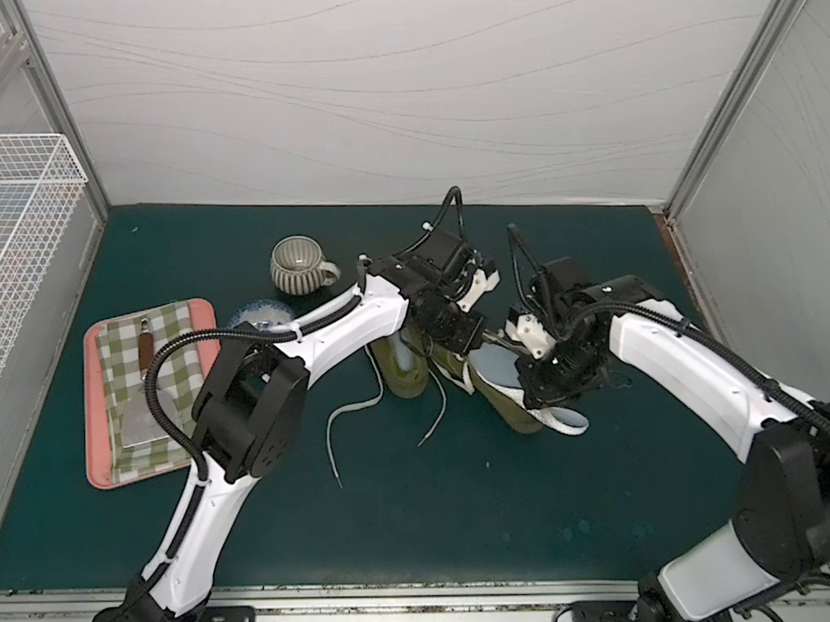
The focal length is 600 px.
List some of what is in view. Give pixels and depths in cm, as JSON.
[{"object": "striped ceramic mug", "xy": [298, 264], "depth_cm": 114.2}, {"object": "pink plastic tray", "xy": [201, 315], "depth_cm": 106.3}, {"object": "wooden handled utensil", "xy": [146, 347], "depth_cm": 100.7}, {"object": "blue floral ceramic bowl", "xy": [258, 312], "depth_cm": 103.1}]
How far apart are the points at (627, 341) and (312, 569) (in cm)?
51.8
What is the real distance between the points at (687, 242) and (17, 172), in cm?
122.8
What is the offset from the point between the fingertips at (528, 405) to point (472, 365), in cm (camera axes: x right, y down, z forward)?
-7.3, -4.9, 4.9
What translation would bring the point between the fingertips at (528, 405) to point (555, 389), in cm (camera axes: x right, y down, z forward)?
0.9, -4.2, -9.6
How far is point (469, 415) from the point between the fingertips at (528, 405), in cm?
11.0
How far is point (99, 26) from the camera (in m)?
0.954
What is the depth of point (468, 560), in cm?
82.9
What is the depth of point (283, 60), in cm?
101.7
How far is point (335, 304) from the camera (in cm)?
64.4
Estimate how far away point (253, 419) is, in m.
0.557
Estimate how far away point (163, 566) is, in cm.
62.0
